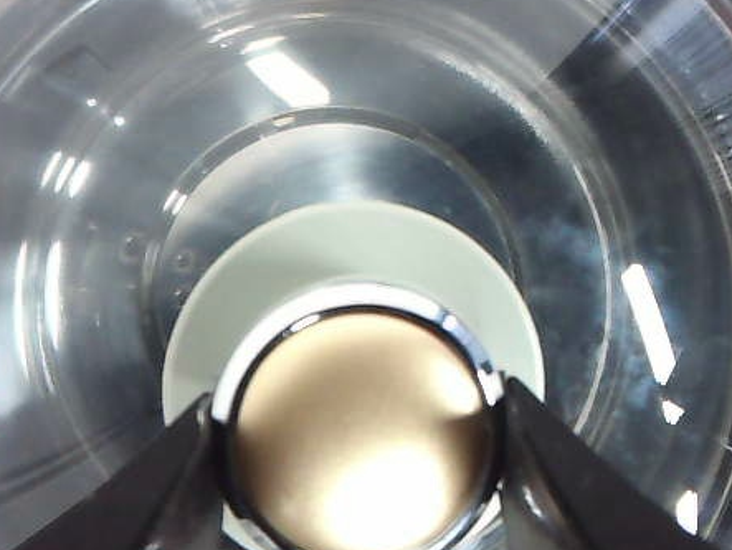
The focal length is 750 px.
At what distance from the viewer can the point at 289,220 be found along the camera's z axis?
0.135 m

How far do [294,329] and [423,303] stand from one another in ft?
0.066

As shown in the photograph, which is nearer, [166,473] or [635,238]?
[166,473]

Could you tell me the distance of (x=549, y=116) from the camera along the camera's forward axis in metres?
0.253

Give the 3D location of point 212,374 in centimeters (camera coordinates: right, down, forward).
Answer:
(-2.7, 1.8, 13.5)

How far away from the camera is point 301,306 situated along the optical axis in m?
0.115

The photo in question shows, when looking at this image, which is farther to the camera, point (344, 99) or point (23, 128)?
point (344, 99)

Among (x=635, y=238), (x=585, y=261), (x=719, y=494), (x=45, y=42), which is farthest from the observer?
(x=585, y=261)

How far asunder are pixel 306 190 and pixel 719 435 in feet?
0.514

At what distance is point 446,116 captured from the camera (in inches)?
10.56

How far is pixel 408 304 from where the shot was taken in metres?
0.115

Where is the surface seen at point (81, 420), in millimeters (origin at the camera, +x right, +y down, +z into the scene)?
(-93, 47, 252)

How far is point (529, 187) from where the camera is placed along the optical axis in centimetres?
26.8

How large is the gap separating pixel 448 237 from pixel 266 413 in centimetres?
5.0

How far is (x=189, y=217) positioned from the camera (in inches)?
10.62

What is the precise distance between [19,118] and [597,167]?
0.173 m

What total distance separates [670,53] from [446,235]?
8.2cm

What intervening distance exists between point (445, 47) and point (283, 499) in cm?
18.4

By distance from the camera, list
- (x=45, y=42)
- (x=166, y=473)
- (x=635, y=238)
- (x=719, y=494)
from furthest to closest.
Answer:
(x=635, y=238), (x=719, y=494), (x=45, y=42), (x=166, y=473)

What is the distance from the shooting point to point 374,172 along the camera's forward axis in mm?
278

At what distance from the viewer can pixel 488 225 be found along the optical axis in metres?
0.276

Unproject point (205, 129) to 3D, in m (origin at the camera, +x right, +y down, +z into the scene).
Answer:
(-0.056, -0.050, 0.258)
